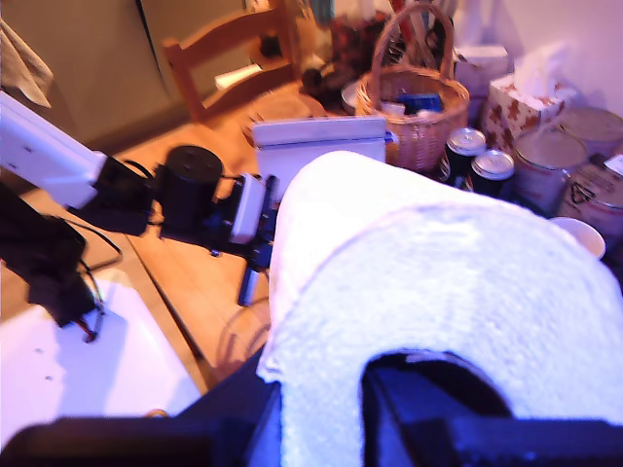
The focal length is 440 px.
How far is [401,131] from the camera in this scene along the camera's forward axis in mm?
743

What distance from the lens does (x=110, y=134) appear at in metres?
1.953

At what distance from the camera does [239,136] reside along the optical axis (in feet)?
3.143

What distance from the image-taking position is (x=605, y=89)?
2.362 feet

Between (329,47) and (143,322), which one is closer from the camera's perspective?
(143,322)

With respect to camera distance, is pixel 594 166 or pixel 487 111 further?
pixel 487 111

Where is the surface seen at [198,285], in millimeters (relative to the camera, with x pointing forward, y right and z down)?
(683, -186, 77)

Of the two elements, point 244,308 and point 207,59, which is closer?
point 244,308

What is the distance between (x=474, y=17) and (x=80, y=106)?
1611 millimetres

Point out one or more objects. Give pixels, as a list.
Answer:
- paper towel roll (438, 264)

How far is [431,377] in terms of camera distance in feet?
0.305

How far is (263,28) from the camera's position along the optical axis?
1.061m

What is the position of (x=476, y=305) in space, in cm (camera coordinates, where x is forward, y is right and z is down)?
(8.9, 3.2, 1.4)

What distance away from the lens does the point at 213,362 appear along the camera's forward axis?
1.943ft

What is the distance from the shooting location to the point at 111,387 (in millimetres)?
576

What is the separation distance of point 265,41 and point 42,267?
940 mm

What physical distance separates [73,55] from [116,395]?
158.6cm

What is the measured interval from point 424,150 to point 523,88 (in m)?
0.200
